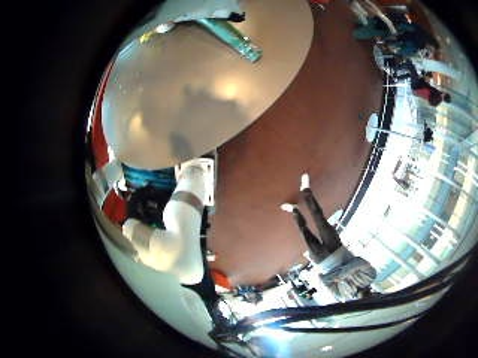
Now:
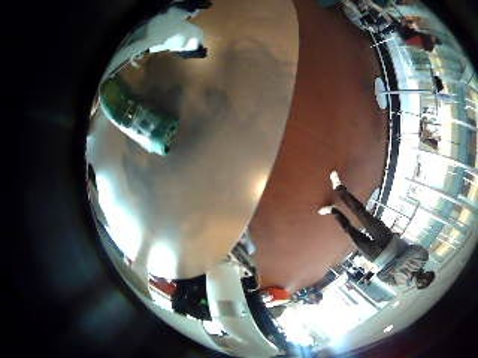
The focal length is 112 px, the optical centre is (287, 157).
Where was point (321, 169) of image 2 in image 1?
[296, 168]
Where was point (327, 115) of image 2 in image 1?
[316, 126]
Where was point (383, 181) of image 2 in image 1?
[348, 205]
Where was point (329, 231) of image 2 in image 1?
[285, 232]
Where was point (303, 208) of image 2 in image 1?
[269, 197]
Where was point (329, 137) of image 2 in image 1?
[311, 145]
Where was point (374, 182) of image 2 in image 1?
[339, 202]
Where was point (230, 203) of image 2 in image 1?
[247, 109]
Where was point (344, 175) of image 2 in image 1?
[314, 182]
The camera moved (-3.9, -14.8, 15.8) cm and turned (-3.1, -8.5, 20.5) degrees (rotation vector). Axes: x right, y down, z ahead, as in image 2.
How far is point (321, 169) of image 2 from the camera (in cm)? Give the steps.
Same point in image 1: (296, 168)
Lens distortion: small
With the camera's turn undone = (296, 168) rotated by (3.1, 8.5, -20.5) degrees = (315, 155)
Parallax in y = 155 - 169 = -14 px
Pixels from centre = 155 - 157 = -2 px
Depth = (focal length × move down - pixels from centre × move ahead) / parallax = (112 × (-14.8) - (-2) × 15.8) / (-14) = (-1657.6 - (-31.6)) / (-14) = -1626 / (-14) = 116.1 cm
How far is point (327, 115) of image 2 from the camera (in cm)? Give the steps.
Same point in image 1: (316, 126)
Lens distortion: small
With the camera's turn undone = (316, 126) rotated by (3.1, 8.5, -20.5) degrees = (320, 106)
Parallax in y = 106 - 115 = -9 px, too small to triangulate
Depth ≈ 106.4 cm
